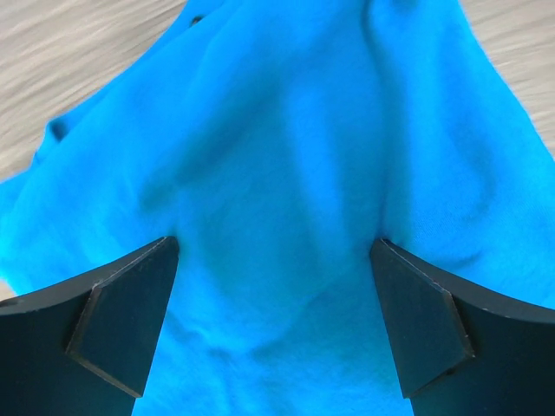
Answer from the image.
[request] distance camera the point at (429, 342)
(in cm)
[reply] around 9.4 centimeters
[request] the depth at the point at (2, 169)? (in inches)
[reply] around 7.0 inches
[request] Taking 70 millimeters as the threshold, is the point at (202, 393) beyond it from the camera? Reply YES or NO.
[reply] YES
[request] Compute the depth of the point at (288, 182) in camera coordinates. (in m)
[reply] around 0.149 meters
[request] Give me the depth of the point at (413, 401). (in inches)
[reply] around 4.2 inches
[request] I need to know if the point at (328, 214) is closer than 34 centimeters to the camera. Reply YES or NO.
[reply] YES
